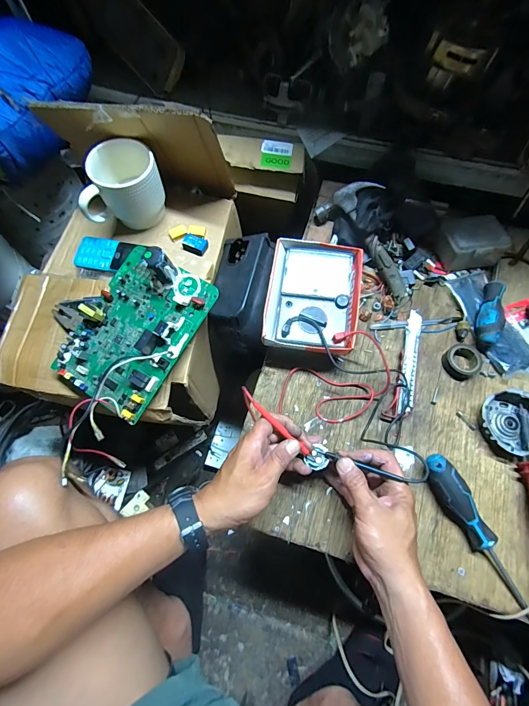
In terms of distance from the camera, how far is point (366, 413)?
0.48m

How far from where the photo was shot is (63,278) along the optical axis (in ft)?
1.72

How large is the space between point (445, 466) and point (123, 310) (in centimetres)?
46.5

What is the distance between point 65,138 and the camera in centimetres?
50.9

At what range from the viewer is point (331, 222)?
583 mm

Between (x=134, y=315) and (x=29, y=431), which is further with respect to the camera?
(x=29, y=431)

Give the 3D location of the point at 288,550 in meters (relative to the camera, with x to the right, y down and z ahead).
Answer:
(0.050, 0.409, 0.701)

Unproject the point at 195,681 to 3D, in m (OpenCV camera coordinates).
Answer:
(-0.090, 0.429, 0.441)

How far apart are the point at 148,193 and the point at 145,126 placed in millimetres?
83

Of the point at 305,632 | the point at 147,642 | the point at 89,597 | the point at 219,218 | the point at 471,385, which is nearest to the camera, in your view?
the point at 89,597

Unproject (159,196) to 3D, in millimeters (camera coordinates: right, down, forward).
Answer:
(-161, -241, 519)

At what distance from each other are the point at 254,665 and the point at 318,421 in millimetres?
506

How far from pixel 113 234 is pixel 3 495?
398mm

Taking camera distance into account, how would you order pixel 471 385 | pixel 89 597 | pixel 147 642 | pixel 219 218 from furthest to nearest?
1. pixel 219 218
2. pixel 471 385
3. pixel 147 642
4. pixel 89 597

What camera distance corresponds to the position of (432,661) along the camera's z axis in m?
0.29

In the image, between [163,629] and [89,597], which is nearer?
[89,597]

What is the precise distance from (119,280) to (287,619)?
0.69 metres

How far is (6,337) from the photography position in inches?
19.47

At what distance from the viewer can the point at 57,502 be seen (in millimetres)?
367

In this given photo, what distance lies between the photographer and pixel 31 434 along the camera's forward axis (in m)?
0.67

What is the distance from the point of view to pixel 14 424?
25.56 inches

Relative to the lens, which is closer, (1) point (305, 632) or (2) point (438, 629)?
(2) point (438, 629)

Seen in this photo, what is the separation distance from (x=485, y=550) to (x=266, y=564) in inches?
17.00
